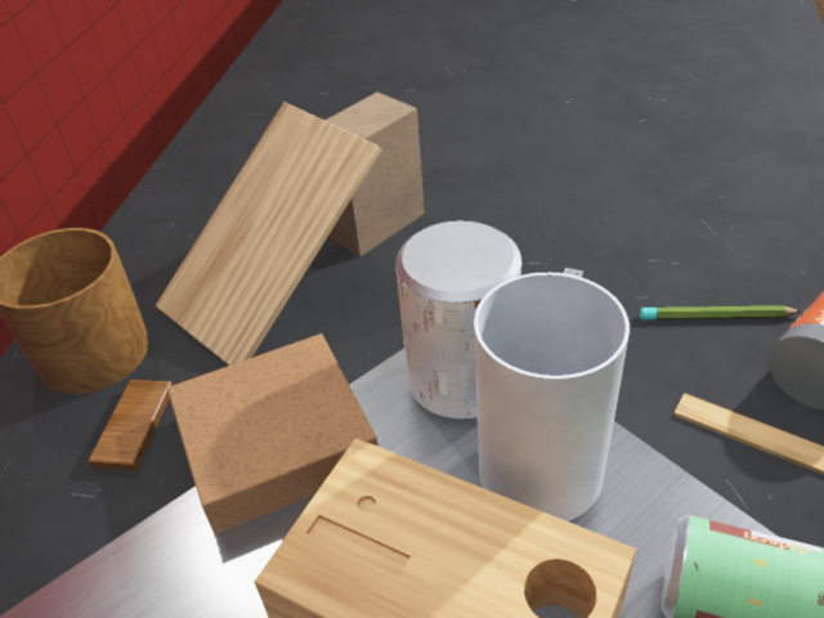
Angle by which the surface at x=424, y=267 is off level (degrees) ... 0°
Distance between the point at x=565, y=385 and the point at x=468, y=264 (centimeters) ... 11.4 centimeters
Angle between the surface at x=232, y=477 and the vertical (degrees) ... 90°
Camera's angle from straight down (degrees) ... 47°
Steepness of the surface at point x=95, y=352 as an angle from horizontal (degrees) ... 88°
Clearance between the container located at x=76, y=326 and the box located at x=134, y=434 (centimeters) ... 1.3 centimeters
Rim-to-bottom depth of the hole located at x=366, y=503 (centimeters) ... 0.4 centimeters
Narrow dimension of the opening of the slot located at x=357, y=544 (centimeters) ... 1.2 centimeters
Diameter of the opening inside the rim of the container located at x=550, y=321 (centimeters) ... 7.3 centimeters
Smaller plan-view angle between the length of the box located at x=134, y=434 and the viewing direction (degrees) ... 11°
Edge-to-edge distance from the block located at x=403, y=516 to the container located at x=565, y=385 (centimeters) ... 1.7 centimeters
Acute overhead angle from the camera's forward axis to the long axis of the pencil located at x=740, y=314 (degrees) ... 84°
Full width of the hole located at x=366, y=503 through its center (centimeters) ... 1.0 centimeters
